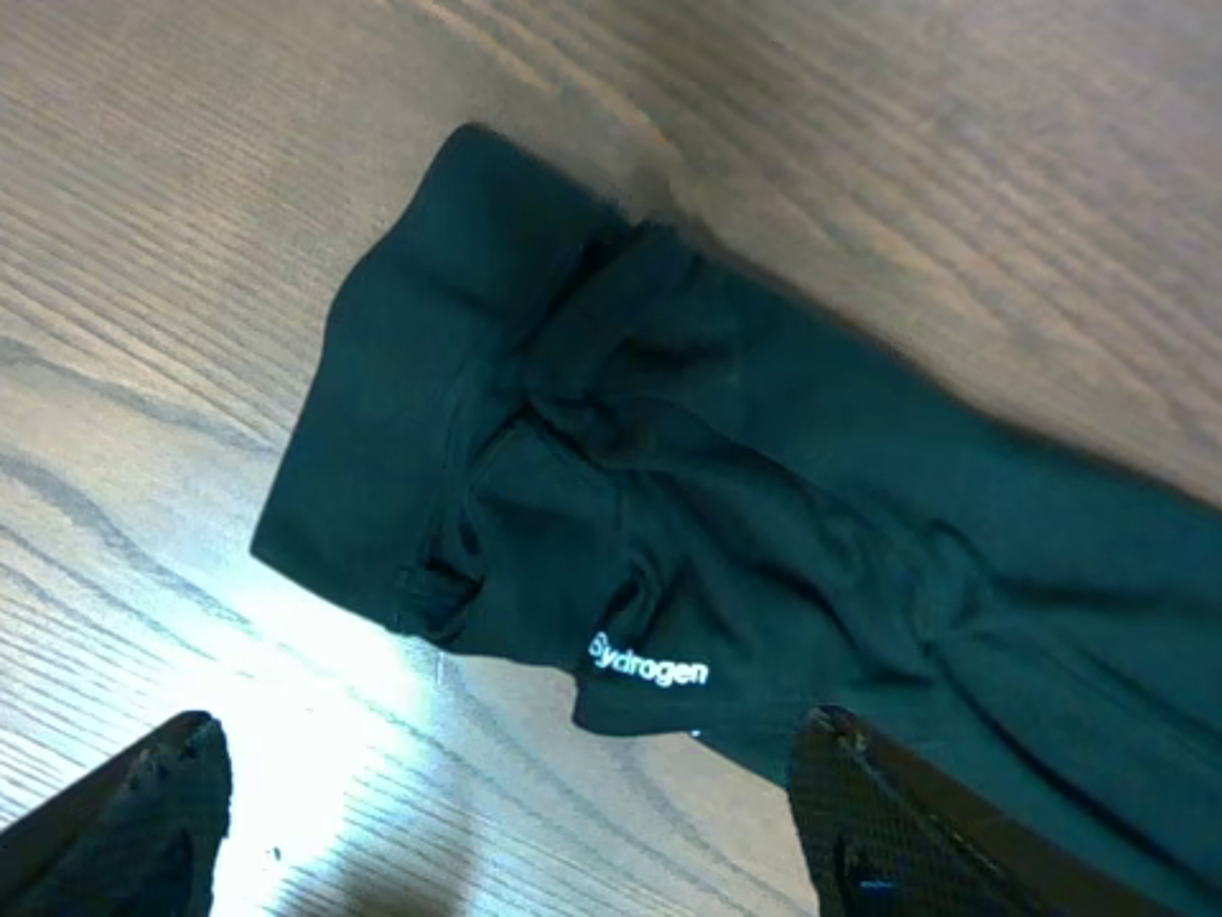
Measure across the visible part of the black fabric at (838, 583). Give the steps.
Actual size ≈ 17.8 cm
Edges: (746, 764), (939, 390)
Size in the image = sqrt((939 - 746)^2 + (764 - 390)^2) = 421 px
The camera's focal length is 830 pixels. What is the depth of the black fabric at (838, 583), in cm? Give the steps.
Depth = focal length * actual size / size in the image = 830 * 17.8 / 421 = 35.1 cm
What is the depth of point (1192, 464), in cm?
36.2
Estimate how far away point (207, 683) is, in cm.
33.1
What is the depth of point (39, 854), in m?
0.064
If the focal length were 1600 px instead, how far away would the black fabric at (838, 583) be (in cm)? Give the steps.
Depth = focal length * actual size / size in the image = 1600 * 17.8 / 421 = 67.6 cm
